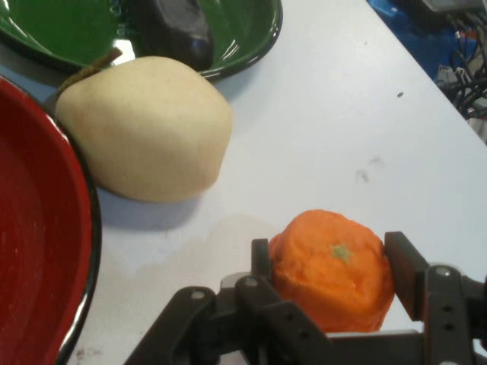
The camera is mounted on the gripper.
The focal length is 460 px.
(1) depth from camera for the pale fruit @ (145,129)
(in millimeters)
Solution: 213 millimeters.
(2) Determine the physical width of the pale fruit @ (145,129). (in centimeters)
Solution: 9 centimeters.
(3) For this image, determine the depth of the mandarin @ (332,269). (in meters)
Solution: 0.16 meters.
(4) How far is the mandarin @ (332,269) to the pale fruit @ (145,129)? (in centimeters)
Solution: 11 centimeters.
